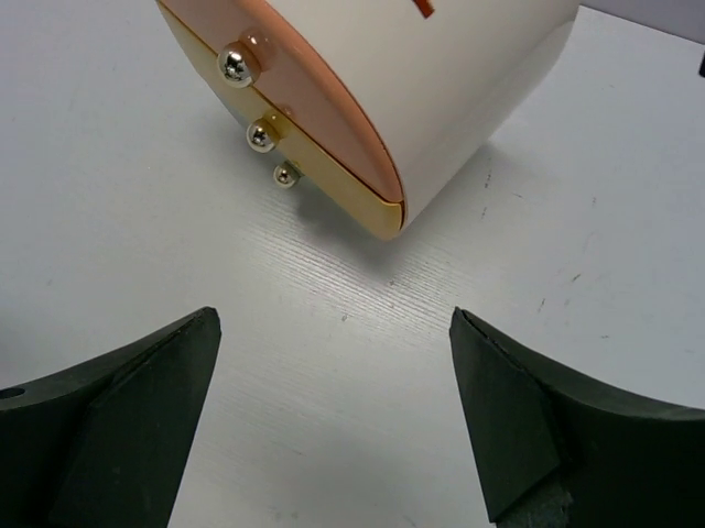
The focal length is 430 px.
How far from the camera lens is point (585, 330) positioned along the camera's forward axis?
0.403m

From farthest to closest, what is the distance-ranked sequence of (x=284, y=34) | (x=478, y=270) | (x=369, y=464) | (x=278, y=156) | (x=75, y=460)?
(x=278, y=156) > (x=478, y=270) > (x=369, y=464) > (x=284, y=34) > (x=75, y=460)

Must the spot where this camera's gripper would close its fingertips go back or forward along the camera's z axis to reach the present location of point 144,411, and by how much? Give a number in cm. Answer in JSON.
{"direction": "back", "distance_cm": 5.2}

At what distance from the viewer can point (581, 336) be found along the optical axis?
1.321 ft

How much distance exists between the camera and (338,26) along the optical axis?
0.197m

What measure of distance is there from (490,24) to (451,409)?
309 millimetres

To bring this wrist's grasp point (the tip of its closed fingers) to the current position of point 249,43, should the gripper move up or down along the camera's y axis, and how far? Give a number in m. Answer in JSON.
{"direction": "up", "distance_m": 0.134}

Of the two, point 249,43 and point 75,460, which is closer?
point 75,460

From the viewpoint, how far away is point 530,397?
0.279ft

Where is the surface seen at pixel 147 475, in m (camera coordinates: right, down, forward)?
(-0.048, 0.048, 0.099)

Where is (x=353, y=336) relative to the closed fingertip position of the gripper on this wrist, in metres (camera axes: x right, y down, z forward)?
(0.006, 0.046, 0.262)

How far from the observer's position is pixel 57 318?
42.4 cm

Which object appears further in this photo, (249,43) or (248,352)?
(248,352)

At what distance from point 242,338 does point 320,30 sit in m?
0.294

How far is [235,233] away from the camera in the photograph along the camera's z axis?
0.434m

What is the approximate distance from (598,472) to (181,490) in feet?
1.372

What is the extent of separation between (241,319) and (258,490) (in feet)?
0.512

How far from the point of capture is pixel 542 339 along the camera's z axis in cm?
40.3

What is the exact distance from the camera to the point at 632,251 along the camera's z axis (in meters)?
0.416

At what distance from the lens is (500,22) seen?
22.9 centimetres

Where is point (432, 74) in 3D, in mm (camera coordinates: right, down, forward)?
(41, -100, 219)

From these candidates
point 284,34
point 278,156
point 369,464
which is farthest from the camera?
point 278,156

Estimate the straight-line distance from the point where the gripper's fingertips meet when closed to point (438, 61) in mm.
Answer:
150

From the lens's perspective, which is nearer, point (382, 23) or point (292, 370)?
point (382, 23)

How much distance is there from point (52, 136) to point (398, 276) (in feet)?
1.314

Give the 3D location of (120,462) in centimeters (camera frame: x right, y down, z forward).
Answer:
(-4.8, 4.0, 8.8)

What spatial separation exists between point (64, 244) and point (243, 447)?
10.86 inches
